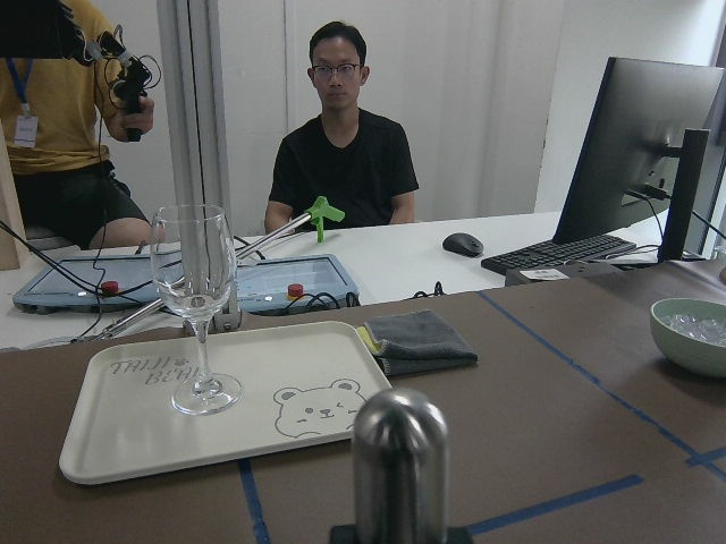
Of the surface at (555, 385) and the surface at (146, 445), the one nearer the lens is the surface at (146, 445).
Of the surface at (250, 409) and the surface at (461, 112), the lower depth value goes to the surface at (250, 409).
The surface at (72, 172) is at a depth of 154.1 cm.
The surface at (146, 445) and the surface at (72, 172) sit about 133.1 cm from each other.
